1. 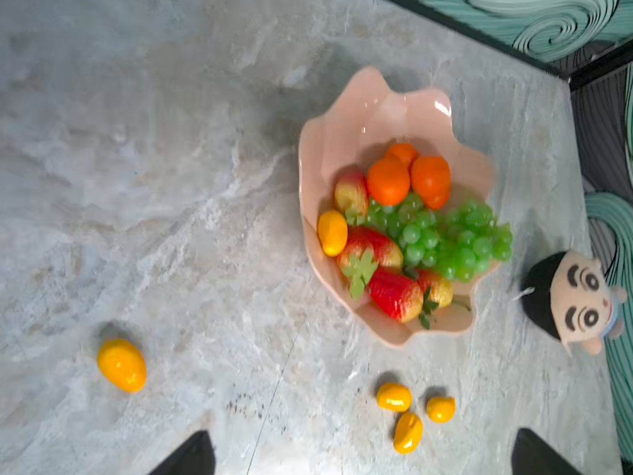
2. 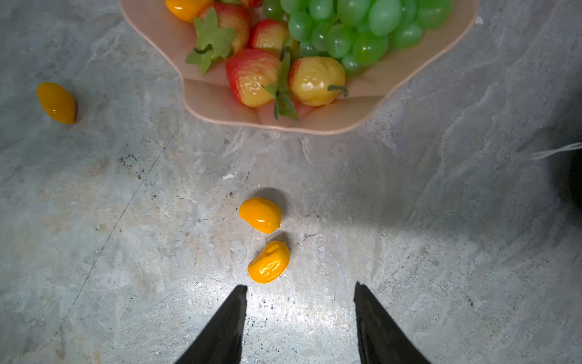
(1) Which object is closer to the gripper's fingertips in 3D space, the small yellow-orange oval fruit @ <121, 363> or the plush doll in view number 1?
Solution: The small yellow-orange oval fruit.
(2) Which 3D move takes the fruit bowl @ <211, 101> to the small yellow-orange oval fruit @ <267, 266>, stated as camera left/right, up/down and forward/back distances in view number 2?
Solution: 0.038 m to the right, 0.122 m down, 0.025 m forward.
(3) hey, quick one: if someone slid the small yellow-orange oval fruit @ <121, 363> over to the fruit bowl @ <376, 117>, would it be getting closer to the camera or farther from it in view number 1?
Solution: Farther.
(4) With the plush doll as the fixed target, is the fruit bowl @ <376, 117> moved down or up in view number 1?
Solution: Down.
